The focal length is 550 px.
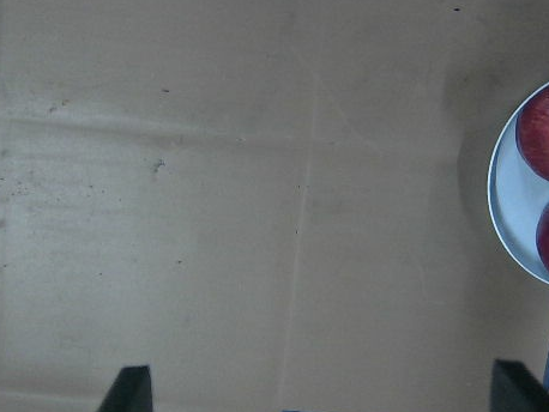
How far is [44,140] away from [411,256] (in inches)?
12.51

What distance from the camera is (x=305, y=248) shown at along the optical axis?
0.469 metres

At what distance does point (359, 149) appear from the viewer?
45.2 centimetres

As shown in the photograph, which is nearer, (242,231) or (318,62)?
(318,62)

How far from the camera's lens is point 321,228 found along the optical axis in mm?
465

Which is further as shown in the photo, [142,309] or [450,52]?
[142,309]

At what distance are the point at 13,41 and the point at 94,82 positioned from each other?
6.9 cm

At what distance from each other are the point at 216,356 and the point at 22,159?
23.1cm

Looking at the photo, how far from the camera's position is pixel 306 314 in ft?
1.577

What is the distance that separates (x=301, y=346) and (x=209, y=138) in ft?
0.643

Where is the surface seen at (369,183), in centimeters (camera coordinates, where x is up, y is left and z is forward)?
(1.8, -7.9, 45.8)

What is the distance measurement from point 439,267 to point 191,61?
0.268 meters

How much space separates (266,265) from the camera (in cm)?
47.2

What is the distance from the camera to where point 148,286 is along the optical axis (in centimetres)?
47.5

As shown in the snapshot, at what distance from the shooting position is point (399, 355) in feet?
1.604

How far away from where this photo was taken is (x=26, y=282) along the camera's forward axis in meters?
0.473

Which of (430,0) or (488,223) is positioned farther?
(488,223)

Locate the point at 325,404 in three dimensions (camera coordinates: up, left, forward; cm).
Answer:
(-17.4, -4.5, 49.8)

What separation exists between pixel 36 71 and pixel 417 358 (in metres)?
0.399

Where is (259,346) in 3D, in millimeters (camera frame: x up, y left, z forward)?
(-121, 13, 487)

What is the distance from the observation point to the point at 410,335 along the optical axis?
48.5 cm
